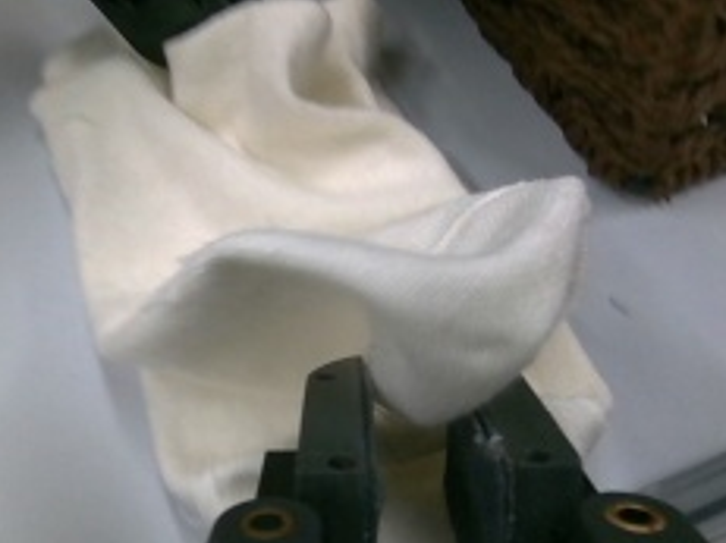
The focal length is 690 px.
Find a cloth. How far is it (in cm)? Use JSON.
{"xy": [312, 265], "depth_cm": 9.3}
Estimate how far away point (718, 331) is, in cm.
12.8
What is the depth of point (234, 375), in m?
0.107
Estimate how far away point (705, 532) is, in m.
0.109
